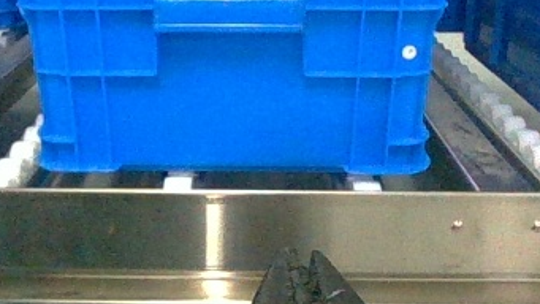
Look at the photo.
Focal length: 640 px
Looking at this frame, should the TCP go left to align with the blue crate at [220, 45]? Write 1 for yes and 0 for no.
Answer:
1
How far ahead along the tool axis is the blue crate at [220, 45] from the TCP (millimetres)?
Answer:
363 mm or so.
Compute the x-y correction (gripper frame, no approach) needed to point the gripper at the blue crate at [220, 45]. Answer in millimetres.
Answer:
Move 24 mm to the left and 99 mm down.
